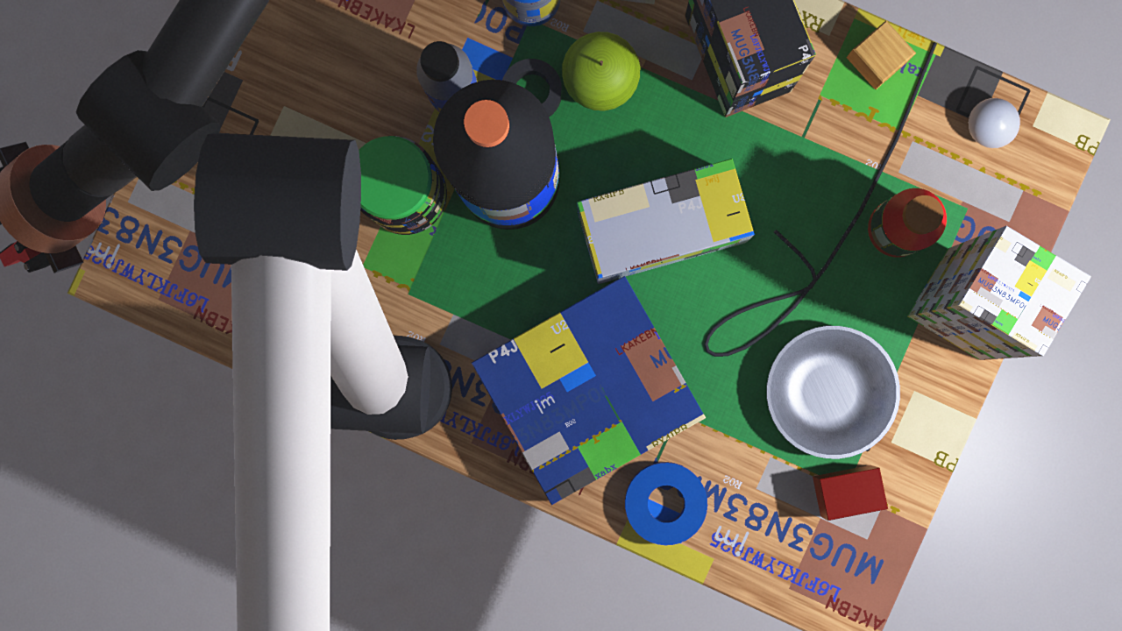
Operator: How far is the jar at (401, 185) from me, looking through this camera?
Robot: 1.31 m
Operator: The box at (664, 221) to the jar at (401, 185), how far?
Robot: 0.22 m
Operator: How far is the box at (664, 221) from where the picture was taken?
Robot: 1.35 m
